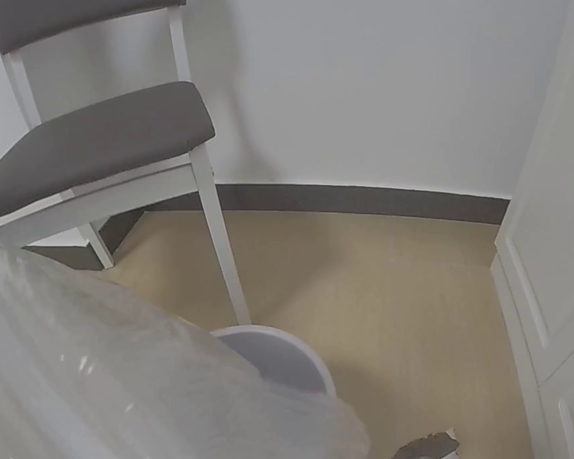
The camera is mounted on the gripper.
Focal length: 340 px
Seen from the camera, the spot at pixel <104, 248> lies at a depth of 912 millimetres.
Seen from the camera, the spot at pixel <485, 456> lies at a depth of 441 millimetres.
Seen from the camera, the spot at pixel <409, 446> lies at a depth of 395 millimetres.
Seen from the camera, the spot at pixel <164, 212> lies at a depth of 1154 millimetres.
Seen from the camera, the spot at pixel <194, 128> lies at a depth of 468 millimetres.
